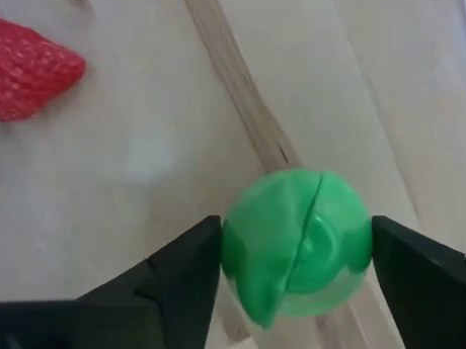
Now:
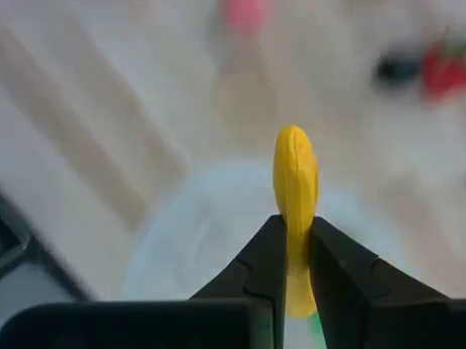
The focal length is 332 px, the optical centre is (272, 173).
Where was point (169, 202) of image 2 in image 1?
out of view
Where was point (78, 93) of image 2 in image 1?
out of view
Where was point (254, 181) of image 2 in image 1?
out of view
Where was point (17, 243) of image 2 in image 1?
out of view
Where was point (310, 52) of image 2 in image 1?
out of view
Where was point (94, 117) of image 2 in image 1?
out of view
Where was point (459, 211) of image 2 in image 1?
out of view
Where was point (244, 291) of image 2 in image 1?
on the gripper
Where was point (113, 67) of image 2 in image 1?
out of view
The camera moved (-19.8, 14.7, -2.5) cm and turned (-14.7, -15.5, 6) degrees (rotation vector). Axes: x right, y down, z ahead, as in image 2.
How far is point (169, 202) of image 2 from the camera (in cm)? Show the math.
In image 1: out of view, so can't triangulate
Depth ≈ 26.2 cm
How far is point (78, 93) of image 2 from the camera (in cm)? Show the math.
In image 1: out of view, so can't triangulate
Depth ≈ 23.4 cm
